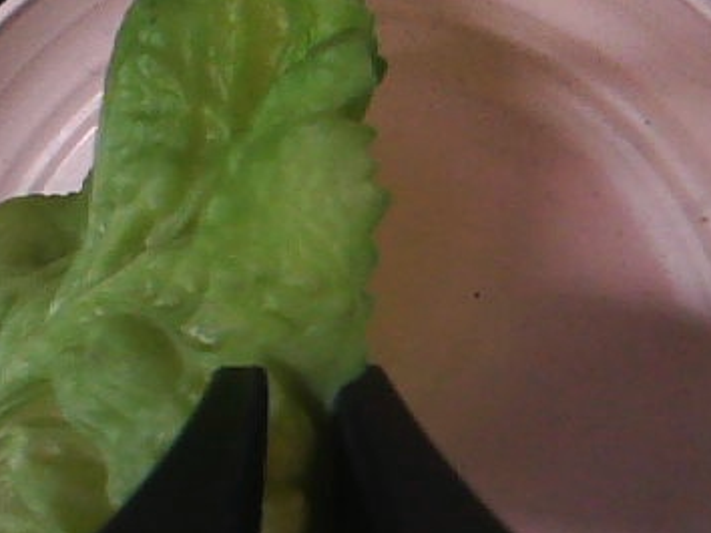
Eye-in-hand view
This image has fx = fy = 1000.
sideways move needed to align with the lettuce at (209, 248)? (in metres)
Left: 0.012 metres
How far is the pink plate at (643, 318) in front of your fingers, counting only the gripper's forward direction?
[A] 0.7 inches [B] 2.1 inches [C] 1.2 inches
B
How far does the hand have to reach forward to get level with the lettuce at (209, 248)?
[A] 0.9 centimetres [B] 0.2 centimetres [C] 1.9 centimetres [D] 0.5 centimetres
C
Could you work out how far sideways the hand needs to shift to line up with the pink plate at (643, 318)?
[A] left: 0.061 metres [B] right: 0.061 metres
B
